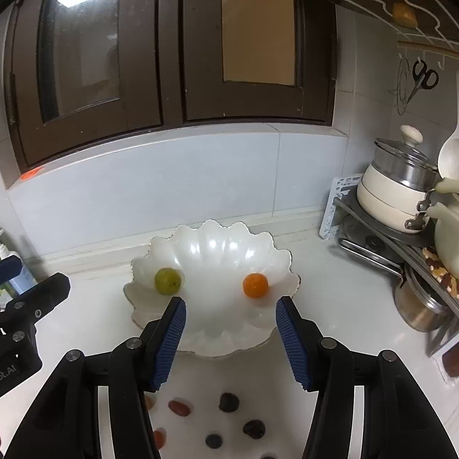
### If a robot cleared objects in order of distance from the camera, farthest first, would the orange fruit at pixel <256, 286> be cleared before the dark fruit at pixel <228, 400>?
yes

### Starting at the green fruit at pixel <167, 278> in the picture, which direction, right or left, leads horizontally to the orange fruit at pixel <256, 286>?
right

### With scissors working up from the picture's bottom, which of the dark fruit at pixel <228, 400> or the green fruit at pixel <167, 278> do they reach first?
the dark fruit

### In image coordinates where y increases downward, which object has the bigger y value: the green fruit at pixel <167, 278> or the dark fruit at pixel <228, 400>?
the dark fruit

